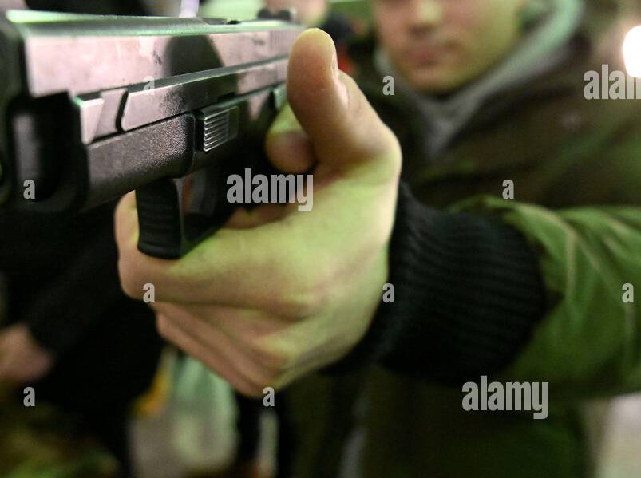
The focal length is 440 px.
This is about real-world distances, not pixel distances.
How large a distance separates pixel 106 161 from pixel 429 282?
28cm

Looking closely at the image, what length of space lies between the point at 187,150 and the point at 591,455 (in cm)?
72

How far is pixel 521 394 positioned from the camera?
530 mm

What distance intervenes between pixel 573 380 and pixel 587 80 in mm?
333

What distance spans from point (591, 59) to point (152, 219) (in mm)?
540

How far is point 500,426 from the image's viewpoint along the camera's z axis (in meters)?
0.61

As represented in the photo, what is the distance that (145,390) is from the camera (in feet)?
2.57

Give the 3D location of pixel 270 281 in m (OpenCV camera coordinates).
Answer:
(-0.04, 0.03, 0.30)

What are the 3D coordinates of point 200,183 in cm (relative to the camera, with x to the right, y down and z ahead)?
(-9, -4, 32)

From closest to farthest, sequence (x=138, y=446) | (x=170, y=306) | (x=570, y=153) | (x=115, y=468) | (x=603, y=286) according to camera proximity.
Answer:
1. (x=170, y=306)
2. (x=603, y=286)
3. (x=570, y=153)
4. (x=115, y=468)
5. (x=138, y=446)

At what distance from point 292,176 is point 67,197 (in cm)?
18

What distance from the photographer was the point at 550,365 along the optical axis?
17.0 inches

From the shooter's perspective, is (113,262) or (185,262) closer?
(185,262)

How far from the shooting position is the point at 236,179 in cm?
35

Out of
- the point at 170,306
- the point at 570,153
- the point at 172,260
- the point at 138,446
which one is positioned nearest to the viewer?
the point at 172,260

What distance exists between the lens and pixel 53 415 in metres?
0.67

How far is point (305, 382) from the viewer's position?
729 millimetres

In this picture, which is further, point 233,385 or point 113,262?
point 113,262

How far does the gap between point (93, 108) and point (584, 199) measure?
54 centimetres

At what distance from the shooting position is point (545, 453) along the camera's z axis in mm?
633

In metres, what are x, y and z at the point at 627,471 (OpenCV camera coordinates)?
(0.88, 0.67, 1.41)

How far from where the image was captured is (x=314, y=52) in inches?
10.5
